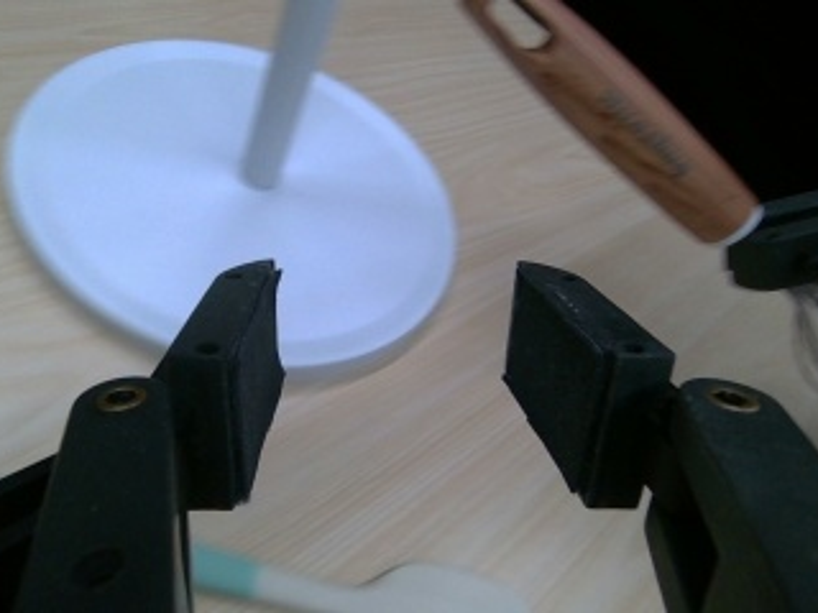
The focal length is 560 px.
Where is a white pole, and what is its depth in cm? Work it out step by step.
Location: (282, 116)
Opposite edges: (264, 84), (306, 97)
Size in pixels = √((306 − 264)² + (97 − 84)²) = 44 px
Real size ≈ 1.7 cm
Depth = focal length × real size / size in pixels = 560 × 1.7 / 44 = 21.6 cm
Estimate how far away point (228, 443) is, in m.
0.079
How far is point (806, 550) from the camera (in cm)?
5.0
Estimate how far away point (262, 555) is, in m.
0.180
